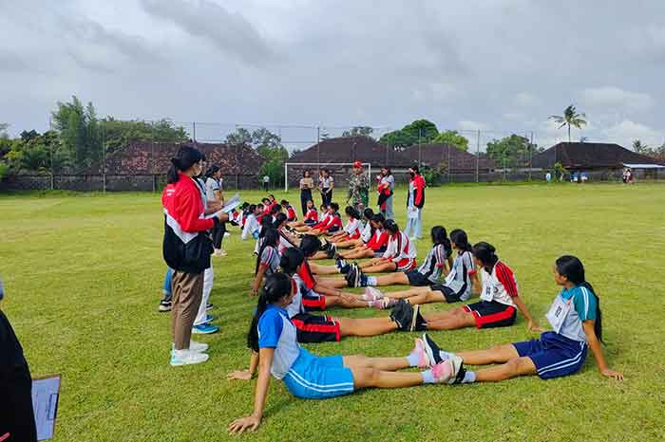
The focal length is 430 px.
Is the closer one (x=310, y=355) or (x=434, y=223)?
(x=310, y=355)

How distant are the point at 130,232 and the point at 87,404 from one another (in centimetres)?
1075

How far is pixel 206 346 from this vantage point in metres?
4.64

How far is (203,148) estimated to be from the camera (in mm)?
37906

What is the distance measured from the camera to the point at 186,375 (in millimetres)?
4094

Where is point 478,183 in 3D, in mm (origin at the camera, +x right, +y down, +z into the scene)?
(14976, -3854, 43938)

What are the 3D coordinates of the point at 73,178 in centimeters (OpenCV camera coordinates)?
(-1949, -318, 3222)

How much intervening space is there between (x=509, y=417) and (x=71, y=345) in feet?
15.0

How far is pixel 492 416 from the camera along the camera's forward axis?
3.30 m

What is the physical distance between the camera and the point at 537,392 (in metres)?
3.65

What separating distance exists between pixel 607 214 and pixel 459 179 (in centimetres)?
2772

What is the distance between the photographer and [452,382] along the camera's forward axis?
3717 millimetres

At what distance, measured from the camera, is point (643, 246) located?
10.2 m

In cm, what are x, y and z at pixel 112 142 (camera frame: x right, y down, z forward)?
(-2191, -781, 4262)

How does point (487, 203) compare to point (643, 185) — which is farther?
point (643, 185)

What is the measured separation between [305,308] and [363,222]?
721 centimetres

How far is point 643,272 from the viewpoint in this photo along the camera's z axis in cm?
769

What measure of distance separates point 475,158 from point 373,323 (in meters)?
48.6

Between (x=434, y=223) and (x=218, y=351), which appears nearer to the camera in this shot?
(x=218, y=351)

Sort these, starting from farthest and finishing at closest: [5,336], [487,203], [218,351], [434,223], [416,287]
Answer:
[487,203]
[434,223]
[416,287]
[218,351]
[5,336]

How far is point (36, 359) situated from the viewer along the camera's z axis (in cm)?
447

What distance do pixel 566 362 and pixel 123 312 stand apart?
5.45 metres

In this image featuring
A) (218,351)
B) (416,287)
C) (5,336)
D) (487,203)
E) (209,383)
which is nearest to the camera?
(5,336)
